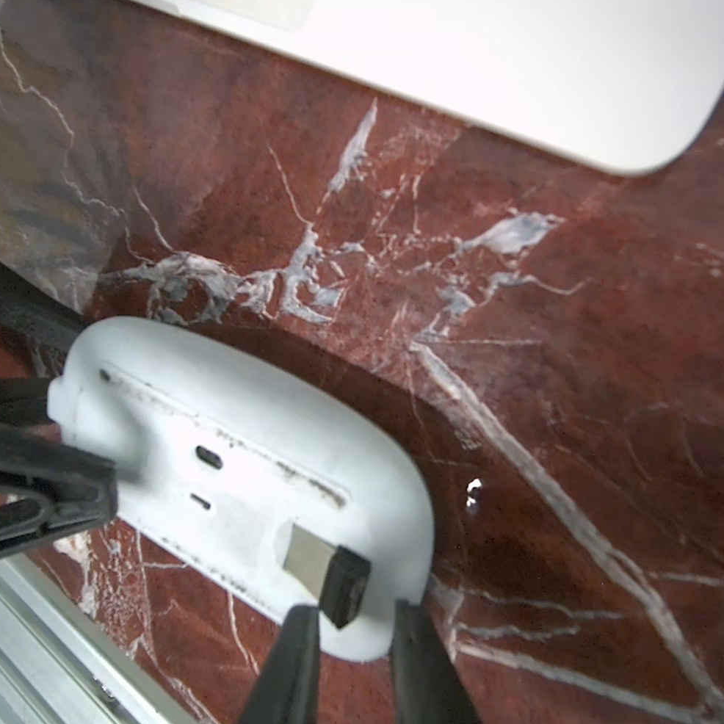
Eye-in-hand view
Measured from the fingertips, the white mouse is 0.041 m away.
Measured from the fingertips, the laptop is 0.112 m away.
